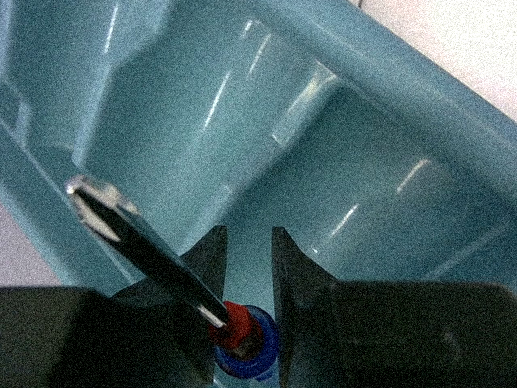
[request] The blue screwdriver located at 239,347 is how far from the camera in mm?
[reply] 98mm
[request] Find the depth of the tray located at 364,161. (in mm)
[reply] 204mm
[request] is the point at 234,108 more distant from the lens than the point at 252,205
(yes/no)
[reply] yes
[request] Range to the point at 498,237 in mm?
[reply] 134mm
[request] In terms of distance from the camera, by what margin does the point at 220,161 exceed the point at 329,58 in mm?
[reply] 134mm
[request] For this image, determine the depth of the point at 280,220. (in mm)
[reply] 238mm
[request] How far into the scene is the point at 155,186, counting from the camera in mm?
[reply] 301mm
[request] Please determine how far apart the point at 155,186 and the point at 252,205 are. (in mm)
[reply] 129mm
